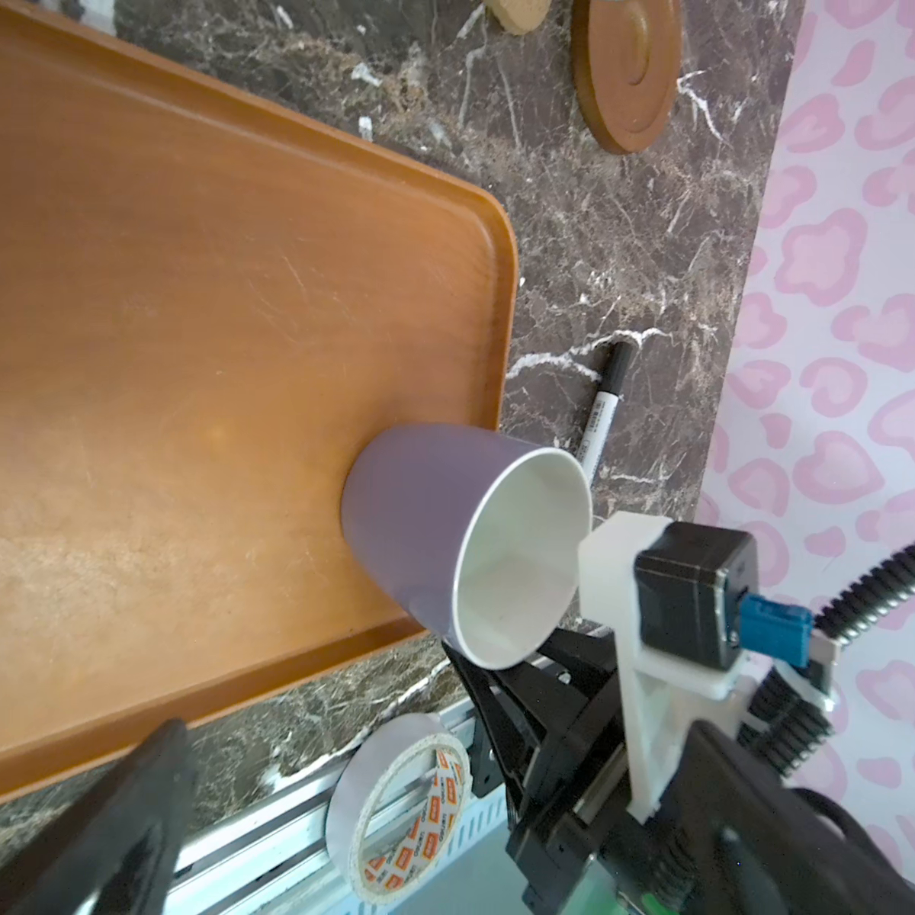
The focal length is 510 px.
> What distance lies between the brown flower-shaped coaster @ [626, 33] and the tips of the gripper? No need to be exact. Don't use digits.
thirty-eight centimetres
